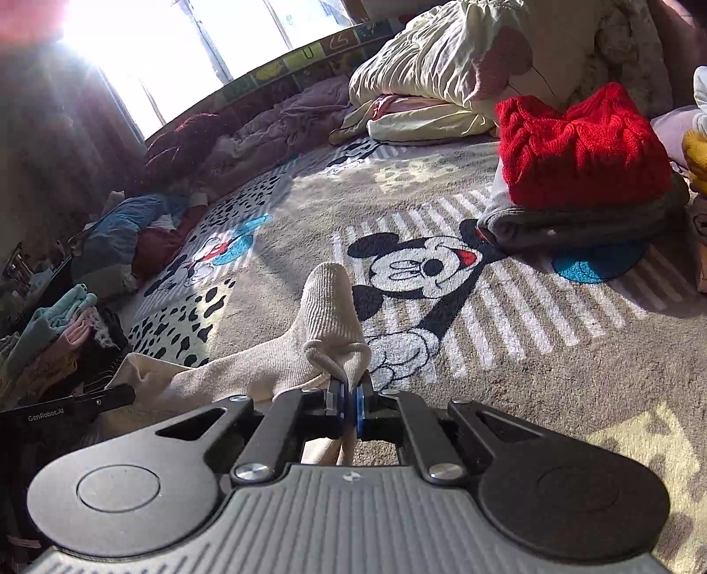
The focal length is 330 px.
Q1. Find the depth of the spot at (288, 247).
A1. 0.520 m

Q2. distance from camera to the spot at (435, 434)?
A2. 0.071 m

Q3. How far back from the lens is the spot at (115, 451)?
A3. 0.052 m

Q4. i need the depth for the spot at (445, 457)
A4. 0.061 m

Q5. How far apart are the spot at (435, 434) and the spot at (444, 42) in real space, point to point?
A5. 0.747 m

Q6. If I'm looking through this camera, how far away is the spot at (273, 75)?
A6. 1.237 m

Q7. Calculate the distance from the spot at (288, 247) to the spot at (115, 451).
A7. 0.484 m

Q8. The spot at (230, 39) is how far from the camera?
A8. 1.146 m

